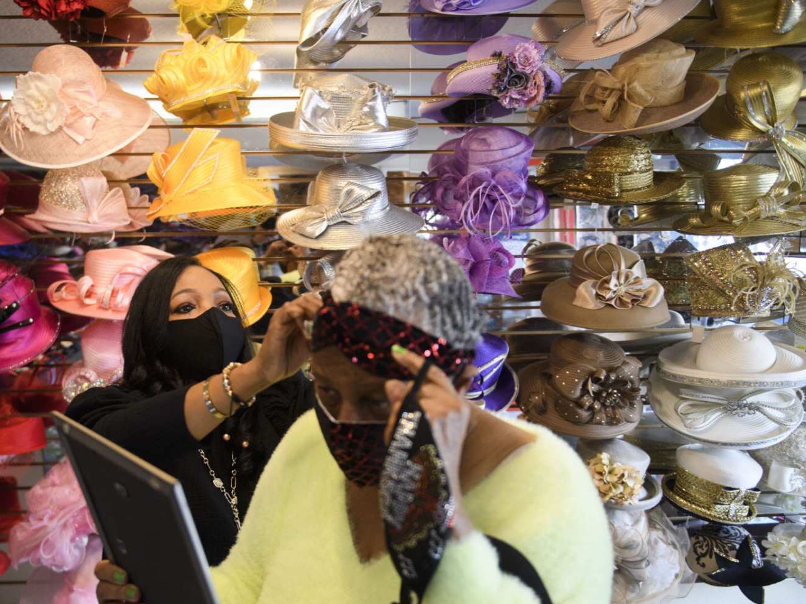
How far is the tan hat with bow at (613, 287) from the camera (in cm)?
234.2
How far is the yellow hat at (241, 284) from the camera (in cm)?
250.0
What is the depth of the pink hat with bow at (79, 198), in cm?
244.5
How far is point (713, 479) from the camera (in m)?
2.50
